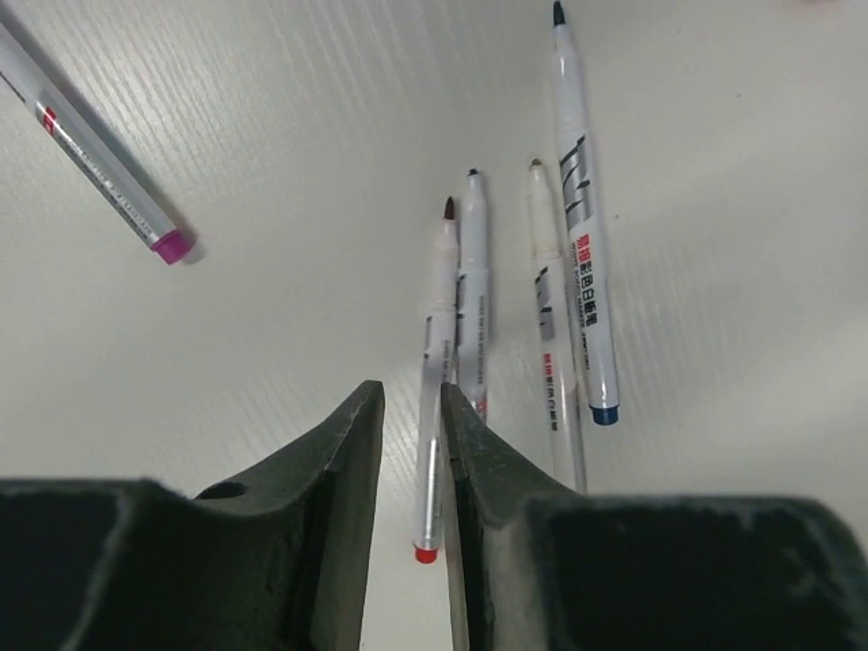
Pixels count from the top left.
Q1. Is the gap between the fingertips and the dark-tipped pen at (474, 278) smaller than 10 centimetres?
A1. yes

Q2. Is the gripper currently to the right of the point at (549, 319), so that it must move left?
A2. no

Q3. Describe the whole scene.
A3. Several slim white marker pens lie on a pale surface, most of them uncapped and grouped together, with one set apart at the upper left. The dark jaws of a gripper reach in from the bottom of the view.

Q4. Compute the distance along the gripper's forward axis from the finger tips to the red-ended pen at (437, 353). Answer in centimetres. Reply in plain English.
A4. Counting only the direction the gripper points, the red-ended pen at (437, 353) is ahead of the jaw tips by 3 centimetres.

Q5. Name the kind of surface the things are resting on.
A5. A smooth, off-white surface

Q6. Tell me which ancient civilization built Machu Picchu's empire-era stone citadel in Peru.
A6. The Inca built Machu Picchu in the fifteenth century.

